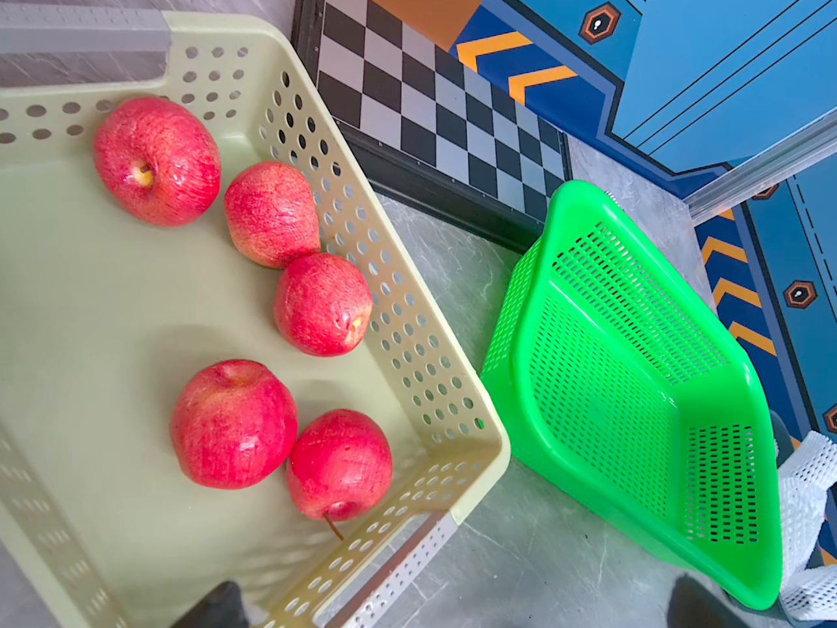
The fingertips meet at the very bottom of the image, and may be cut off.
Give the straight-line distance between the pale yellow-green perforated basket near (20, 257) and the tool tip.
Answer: Approximately 28.1 centimetres
